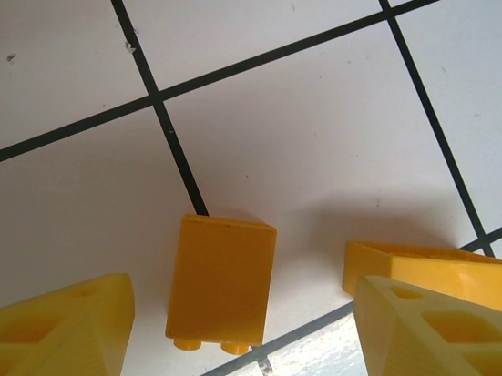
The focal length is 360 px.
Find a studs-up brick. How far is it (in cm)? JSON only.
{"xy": [220, 282], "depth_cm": 11.5}
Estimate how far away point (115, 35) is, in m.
0.131
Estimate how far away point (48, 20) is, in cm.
12.8
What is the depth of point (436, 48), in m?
0.147
